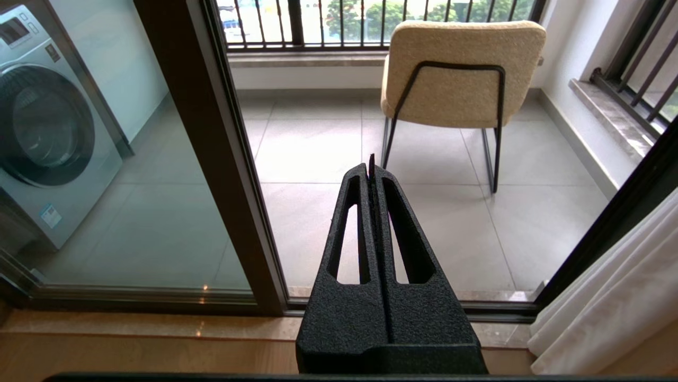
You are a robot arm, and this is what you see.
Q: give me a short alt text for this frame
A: Black gripper facing a balcony with a beige chair
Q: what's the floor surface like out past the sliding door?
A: It's covered in large, light grey tiles with thin joint lines between them.
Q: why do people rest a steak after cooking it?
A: Resting lets the juices settle back into the meat so less runs out when it's cut.
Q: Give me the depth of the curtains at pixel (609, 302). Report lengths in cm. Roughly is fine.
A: 75 cm
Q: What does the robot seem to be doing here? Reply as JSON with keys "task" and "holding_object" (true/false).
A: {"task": "no clear manipulation task, gripper just pointed toward a balcony", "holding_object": false}
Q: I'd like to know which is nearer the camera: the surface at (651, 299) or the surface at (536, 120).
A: the surface at (651, 299)
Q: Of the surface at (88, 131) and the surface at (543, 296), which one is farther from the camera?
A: the surface at (543, 296)
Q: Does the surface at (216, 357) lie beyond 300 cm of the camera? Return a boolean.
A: false
